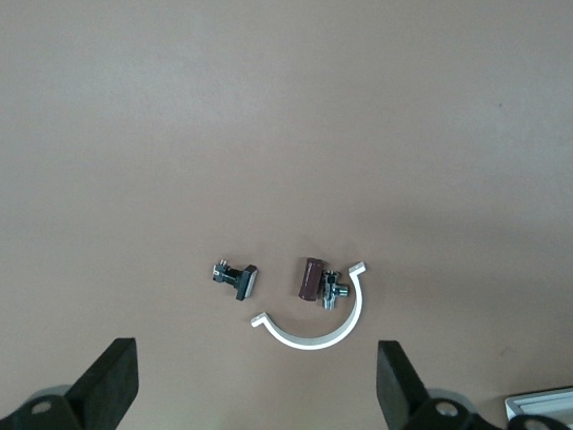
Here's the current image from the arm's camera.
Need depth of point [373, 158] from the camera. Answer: Around 0.607 meters.
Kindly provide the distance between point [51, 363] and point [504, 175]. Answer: Around 0.793 meters.
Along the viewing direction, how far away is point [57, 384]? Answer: Around 0.698 meters.
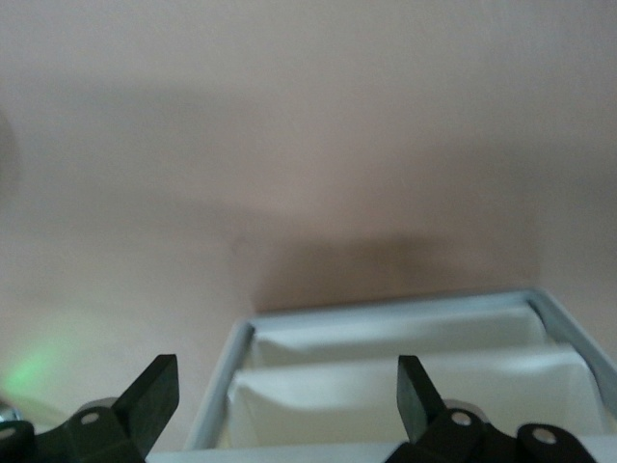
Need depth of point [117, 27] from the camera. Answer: Around 0.273 meters.
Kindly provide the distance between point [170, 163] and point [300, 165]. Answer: Around 0.111 meters.
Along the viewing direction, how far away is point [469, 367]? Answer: Around 0.268 meters.
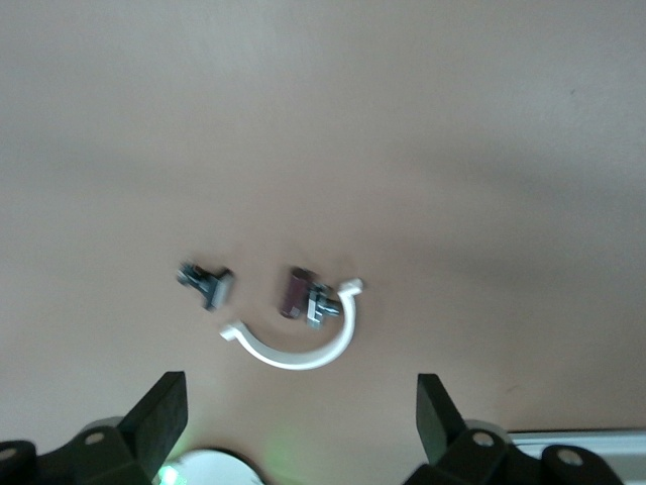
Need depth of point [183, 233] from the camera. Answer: Around 0.492 meters.
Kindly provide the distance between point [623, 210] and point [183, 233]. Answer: Around 0.517 meters.
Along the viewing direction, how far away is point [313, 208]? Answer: Around 0.465 meters.
